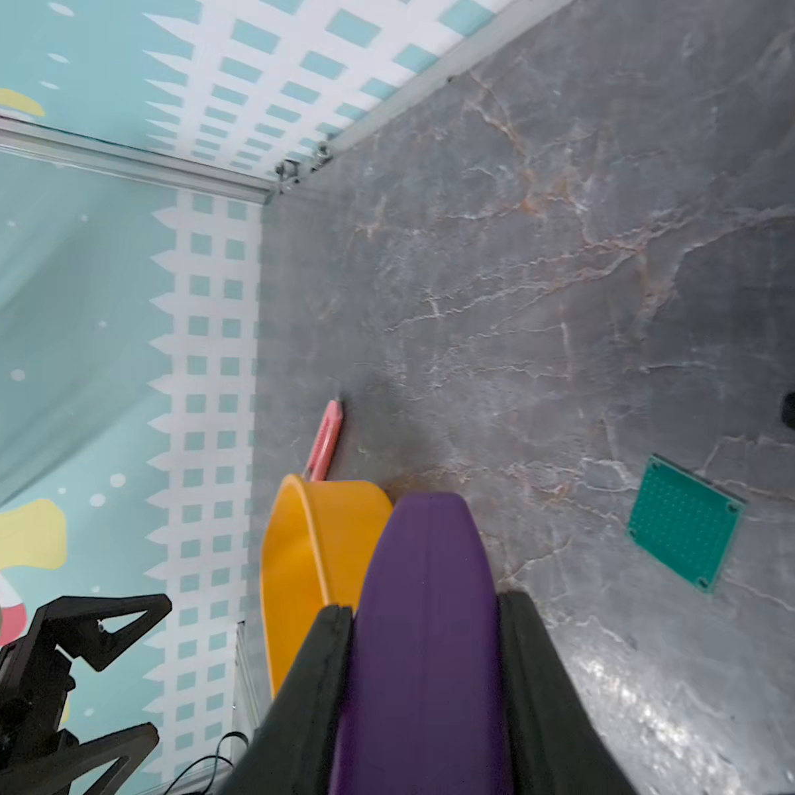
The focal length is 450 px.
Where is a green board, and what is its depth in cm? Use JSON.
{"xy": [686, 515], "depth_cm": 14.4}
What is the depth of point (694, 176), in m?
0.143
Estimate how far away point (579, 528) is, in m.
0.180
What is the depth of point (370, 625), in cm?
7.3
